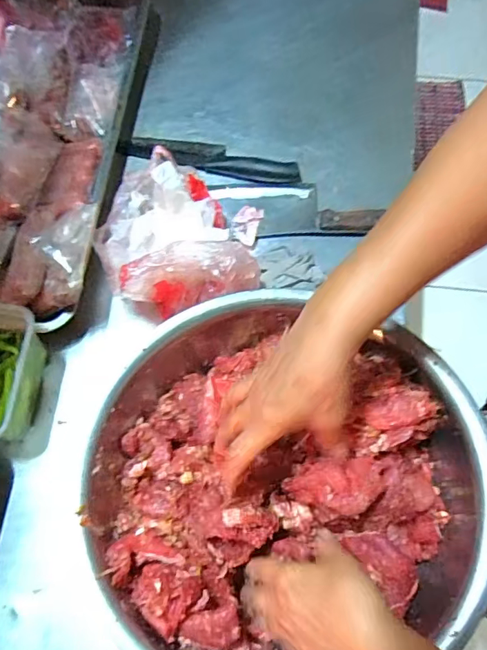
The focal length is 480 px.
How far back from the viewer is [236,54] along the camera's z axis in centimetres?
80.2

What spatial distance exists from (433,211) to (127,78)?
0.549 metres

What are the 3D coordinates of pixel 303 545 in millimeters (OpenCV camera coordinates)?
(54, 205, 412)

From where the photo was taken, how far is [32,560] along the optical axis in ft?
1.613

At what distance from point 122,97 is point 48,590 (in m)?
0.650

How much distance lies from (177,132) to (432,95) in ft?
3.963

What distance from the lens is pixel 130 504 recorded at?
1.550 feet

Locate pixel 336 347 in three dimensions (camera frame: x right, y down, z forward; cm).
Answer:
(6.5, 2.0, 34.1)

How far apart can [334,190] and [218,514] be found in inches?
18.43

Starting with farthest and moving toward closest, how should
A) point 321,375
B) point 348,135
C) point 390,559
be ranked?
point 348,135 > point 390,559 > point 321,375

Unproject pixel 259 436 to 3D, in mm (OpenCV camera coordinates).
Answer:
(12, 93, 374)

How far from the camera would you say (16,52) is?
0.725 m

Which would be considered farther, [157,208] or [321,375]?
[157,208]

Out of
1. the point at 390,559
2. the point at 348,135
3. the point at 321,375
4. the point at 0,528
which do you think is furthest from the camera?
the point at 348,135

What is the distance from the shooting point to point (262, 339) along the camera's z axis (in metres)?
0.541

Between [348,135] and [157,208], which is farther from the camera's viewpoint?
[348,135]

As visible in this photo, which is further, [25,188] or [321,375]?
[25,188]

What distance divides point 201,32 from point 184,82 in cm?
10.4

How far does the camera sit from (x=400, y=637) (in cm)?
28.4

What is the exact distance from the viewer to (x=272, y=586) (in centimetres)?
37.9

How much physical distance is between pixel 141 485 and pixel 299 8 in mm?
782

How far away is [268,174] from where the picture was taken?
2.263 ft

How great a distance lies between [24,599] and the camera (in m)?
0.470
